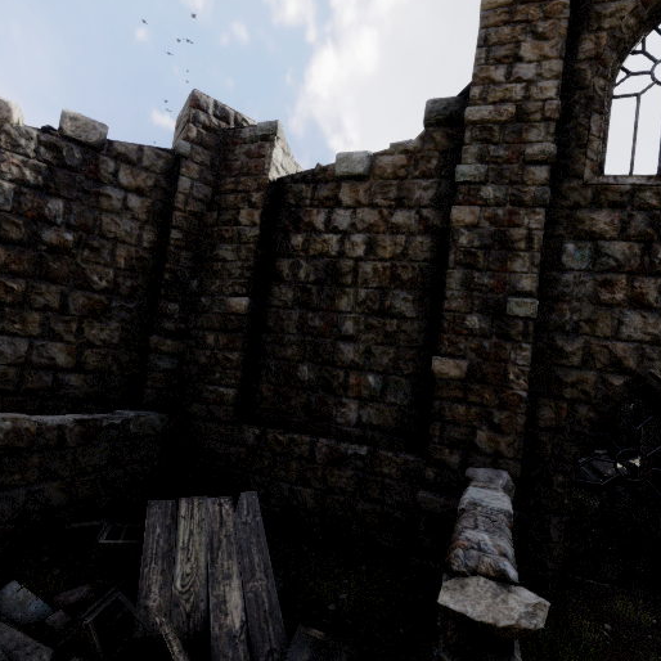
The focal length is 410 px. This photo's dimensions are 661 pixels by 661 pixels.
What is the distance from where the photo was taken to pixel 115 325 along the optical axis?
754cm

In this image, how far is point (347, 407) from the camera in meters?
6.89

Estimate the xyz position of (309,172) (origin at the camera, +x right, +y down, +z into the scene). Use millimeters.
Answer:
(-373, -2918, 7871)

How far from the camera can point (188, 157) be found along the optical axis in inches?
314

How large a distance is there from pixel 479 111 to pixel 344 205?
8.40 ft

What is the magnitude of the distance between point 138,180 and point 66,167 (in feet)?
3.57

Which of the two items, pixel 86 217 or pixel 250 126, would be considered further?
pixel 250 126

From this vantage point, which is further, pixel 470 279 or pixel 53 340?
pixel 53 340

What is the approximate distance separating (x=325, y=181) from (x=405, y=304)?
9.14 feet

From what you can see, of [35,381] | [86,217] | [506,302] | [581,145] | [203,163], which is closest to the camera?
[506,302]

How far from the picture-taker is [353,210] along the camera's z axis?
24.3 feet

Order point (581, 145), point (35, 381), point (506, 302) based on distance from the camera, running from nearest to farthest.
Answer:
1. point (506, 302)
2. point (581, 145)
3. point (35, 381)

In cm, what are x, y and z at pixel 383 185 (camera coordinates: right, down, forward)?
(95, -250, 728)

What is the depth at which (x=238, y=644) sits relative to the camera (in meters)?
4.03

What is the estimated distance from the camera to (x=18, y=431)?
16.5 feet

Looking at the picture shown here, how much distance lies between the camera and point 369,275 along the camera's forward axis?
7.09 meters

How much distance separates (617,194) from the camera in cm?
597

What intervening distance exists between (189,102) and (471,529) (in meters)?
8.60

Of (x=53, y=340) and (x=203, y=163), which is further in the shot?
(x=203, y=163)

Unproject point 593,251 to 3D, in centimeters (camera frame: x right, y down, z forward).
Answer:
(384, -114, 594)

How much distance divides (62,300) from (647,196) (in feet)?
30.3

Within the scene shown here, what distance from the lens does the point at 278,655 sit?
3.99 m

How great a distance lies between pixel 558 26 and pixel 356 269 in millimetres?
4705
